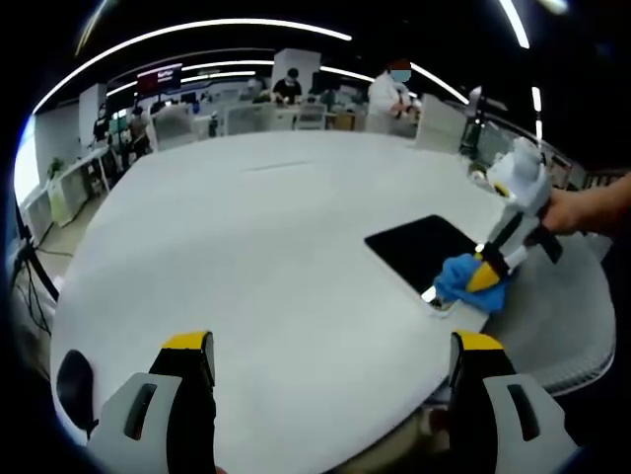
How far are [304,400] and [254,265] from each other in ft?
0.575

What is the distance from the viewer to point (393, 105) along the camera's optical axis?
1.416 meters

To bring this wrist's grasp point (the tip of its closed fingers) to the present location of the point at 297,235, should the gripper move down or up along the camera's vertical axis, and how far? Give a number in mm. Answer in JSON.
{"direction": "up", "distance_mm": 58}

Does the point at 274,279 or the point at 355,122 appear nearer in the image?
the point at 274,279

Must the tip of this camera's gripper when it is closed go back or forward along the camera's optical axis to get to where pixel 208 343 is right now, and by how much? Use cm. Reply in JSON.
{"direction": "back", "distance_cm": 3.7}

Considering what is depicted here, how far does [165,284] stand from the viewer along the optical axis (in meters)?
0.208

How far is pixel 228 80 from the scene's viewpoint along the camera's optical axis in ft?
11.013

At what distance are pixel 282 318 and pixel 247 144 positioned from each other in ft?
2.653

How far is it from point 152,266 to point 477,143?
2415mm

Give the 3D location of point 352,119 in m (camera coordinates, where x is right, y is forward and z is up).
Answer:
(0.518, 3.860, 2.514)

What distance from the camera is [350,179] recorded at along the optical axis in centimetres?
53.3

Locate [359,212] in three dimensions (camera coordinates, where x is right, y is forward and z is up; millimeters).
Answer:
(60, 393, 52)

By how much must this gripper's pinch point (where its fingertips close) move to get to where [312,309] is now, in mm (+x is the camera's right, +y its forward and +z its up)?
(-14, 94, -25)

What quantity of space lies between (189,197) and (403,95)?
1805mm

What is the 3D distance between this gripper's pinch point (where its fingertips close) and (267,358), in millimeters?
91

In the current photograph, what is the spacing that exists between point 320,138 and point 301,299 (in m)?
0.927

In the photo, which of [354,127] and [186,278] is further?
[354,127]

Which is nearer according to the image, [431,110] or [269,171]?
[269,171]

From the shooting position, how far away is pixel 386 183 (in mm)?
549

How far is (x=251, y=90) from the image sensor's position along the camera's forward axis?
3734 millimetres

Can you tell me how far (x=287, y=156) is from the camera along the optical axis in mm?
652

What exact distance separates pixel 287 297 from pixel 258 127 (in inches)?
77.95

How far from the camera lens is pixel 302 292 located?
9.24 inches

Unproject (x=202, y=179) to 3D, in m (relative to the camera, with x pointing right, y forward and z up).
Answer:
(-0.334, 0.470, 0.162)

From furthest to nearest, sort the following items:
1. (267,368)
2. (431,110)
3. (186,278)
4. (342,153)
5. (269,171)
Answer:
(431,110)
(342,153)
(269,171)
(186,278)
(267,368)

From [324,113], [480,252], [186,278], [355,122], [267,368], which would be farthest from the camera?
[355,122]

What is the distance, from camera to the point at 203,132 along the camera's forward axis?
2073mm
